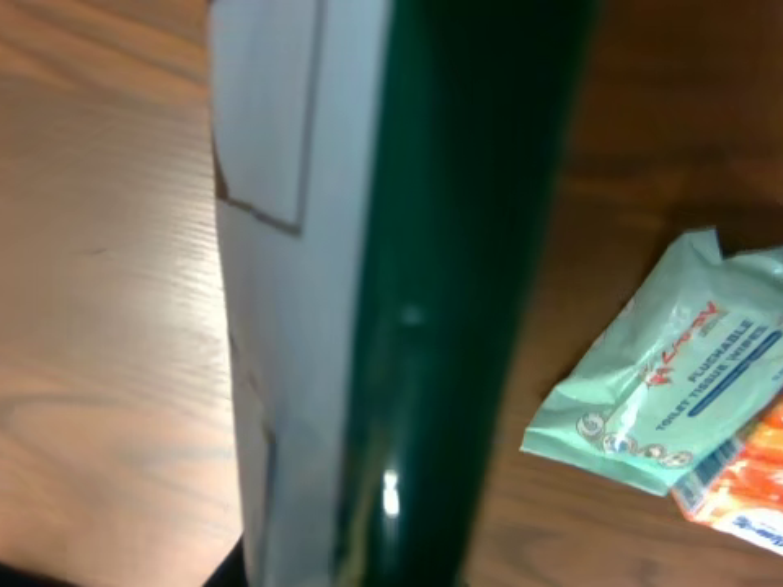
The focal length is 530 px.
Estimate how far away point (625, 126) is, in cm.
20.8
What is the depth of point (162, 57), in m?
0.231
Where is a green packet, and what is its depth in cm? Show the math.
Position in the image: (725, 323)
Endpoints: (623, 308), (753, 414)
Span in the image = √((753 - 623)² + (414 - 308)²) = 168 px
Real span ≈ 6.9 cm
Depth = focal length × real span / span in the image = 530 × 6.9 / 168 = 21.8 cm
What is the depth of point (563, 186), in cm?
22.1
